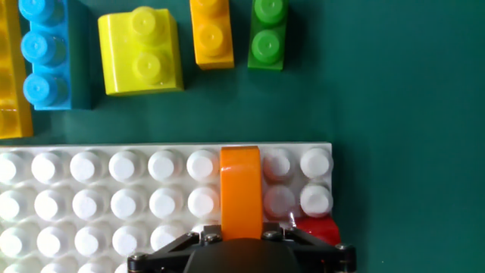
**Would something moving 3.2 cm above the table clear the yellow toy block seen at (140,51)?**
No.

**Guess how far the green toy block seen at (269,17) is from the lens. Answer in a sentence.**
The green toy block seen at (269,17) lies at roughly 27.5 cm from the camera.

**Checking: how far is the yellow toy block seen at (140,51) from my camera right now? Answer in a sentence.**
As far as I can tell, the yellow toy block seen at (140,51) is 27.4 cm from the camera.

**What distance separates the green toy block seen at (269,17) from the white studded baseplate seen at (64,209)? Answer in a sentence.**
Taking depth into account, the green toy block seen at (269,17) and the white studded baseplate seen at (64,209) are 23.3 cm apart.

